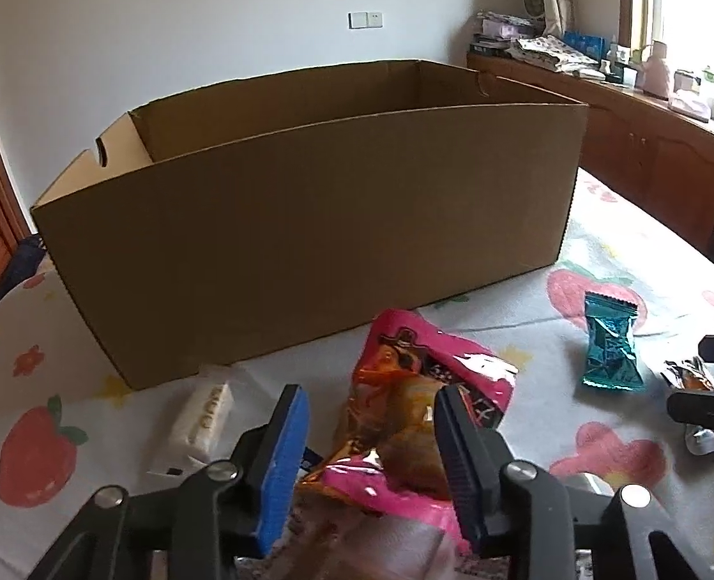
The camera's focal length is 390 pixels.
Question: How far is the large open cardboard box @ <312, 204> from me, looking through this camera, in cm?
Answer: 16.7 centimetres, roughly.

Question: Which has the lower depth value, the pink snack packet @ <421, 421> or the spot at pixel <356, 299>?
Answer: Closer: the pink snack packet @ <421, 421>

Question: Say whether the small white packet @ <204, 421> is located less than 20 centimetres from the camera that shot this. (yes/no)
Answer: Yes.

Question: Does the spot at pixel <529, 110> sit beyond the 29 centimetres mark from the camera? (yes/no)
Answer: No.

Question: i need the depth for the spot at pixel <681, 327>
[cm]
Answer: It's 20.2 centimetres away.

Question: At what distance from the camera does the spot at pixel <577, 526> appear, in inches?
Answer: I'd say 2.3 inches.

